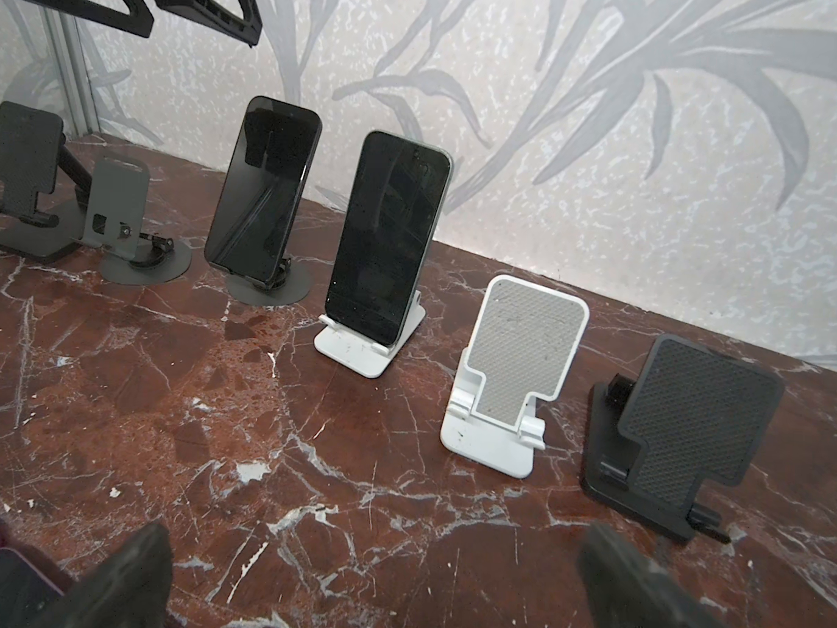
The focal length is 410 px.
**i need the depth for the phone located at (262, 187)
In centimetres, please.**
36.3 centimetres

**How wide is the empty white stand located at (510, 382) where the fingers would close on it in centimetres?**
6.9 centimetres

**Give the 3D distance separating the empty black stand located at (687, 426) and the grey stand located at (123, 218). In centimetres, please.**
45.5 centimetres

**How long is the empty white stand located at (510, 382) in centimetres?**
12.3 centimetres

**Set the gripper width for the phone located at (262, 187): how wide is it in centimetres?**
7.2 centimetres

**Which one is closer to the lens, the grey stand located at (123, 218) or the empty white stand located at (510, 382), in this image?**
the empty white stand

